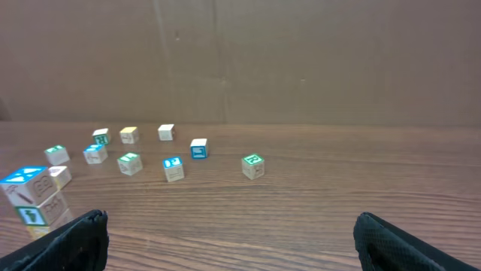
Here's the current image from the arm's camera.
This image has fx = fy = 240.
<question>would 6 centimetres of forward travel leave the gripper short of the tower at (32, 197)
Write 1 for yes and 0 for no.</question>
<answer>1</answer>
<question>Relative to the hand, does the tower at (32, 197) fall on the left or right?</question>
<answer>left</answer>
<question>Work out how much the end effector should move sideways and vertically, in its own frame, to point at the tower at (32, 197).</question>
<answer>left 22.6 centimetres, down 10.2 centimetres</answer>
